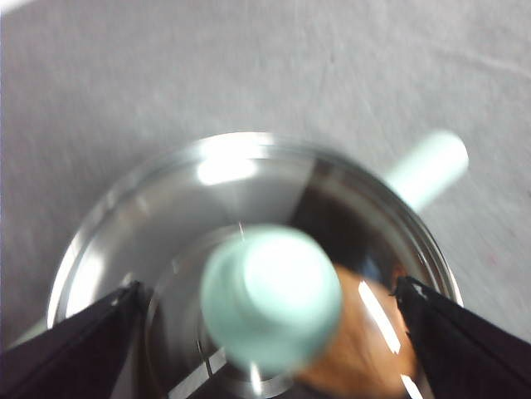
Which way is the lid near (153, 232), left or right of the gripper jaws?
I'd say left.
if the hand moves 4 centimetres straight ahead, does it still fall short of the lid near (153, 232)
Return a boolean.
True
